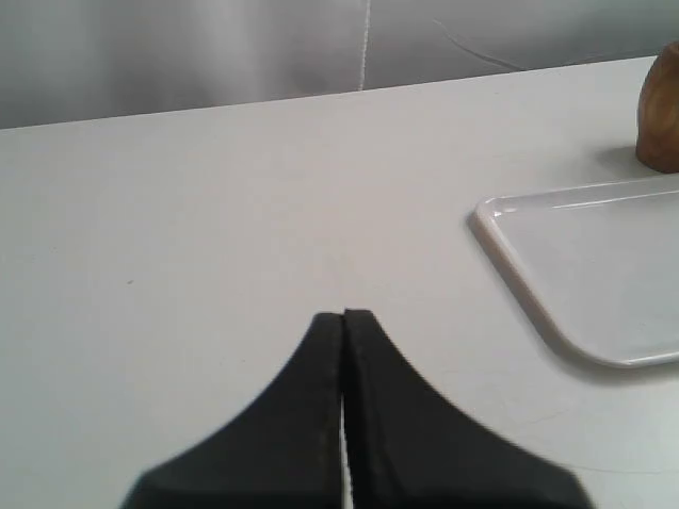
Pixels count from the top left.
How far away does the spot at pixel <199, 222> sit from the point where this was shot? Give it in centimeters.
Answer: Somewhere near 46.6 cm.
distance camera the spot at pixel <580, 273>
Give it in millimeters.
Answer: It's 376 mm away.
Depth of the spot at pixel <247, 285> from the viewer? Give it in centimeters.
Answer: I'd say 40.2 cm.
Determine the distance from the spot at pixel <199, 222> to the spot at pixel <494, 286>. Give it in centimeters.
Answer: Looks like 25.7 cm.
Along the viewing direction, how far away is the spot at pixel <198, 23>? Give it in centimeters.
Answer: Looks like 59.2 cm.
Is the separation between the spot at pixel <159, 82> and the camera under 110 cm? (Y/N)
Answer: Y
